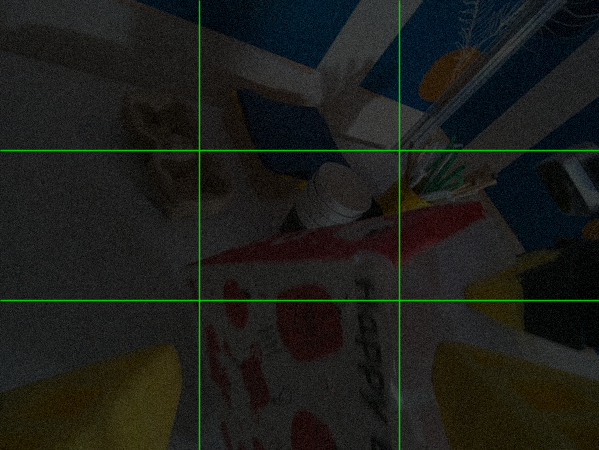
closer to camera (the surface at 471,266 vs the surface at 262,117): surface at 471,266
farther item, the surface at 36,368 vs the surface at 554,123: surface at 554,123
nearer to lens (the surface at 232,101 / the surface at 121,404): surface at 121,404
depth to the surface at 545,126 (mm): 791
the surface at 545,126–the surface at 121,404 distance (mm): 951
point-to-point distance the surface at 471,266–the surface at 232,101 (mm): 555
